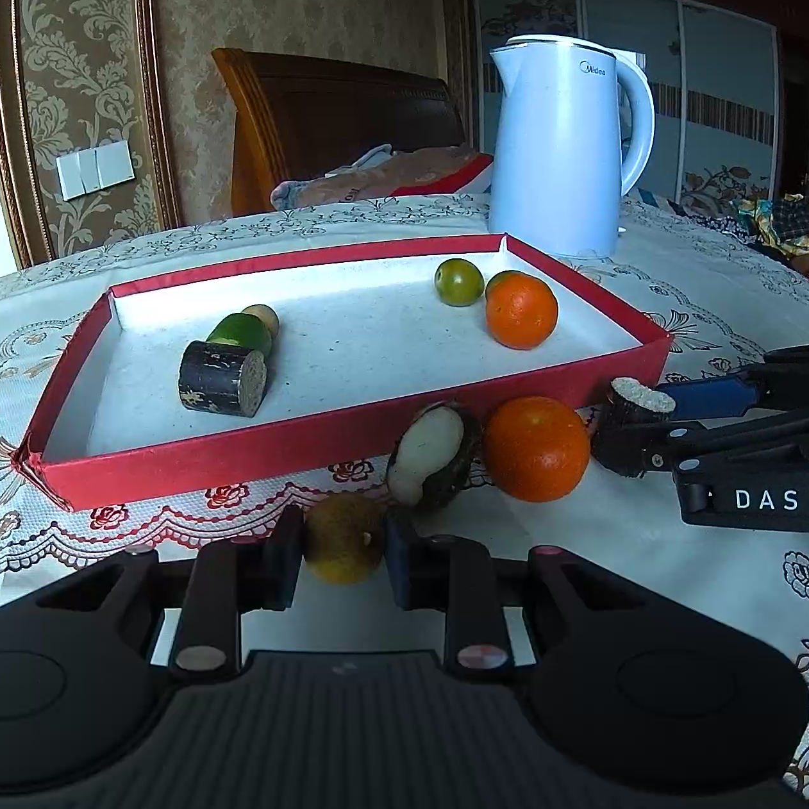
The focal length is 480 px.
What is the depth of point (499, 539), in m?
0.165
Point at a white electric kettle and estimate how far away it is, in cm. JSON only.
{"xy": [563, 179], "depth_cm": 40.0}
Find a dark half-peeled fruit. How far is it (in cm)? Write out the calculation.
Pixel: (431, 460)
Edge pixels: (399, 440), (468, 473)
Apparent size = √((468 - 399)² + (473 - 440)²) = 76 px
Actual size ≈ 2.7 cm
Distance from the camera = focal length · actual size / apparent size = 480 · 2.7 / 76 = 17.1 cm
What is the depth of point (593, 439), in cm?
19.5
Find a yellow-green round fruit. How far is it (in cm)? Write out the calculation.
Pixel: (459, 281)
Edge pixels: (458, 258), (458, 306)
Apparent size = 306 - 258 = 48 px
Actual size ≈ 3.3 cm
Distance from the camera = focal length · actual size / apparent size = 480 · 3.3 / 48 = 33.0 cm
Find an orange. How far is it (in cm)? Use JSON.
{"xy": [534, 440], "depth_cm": 17.1}
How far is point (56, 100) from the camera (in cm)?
65.0
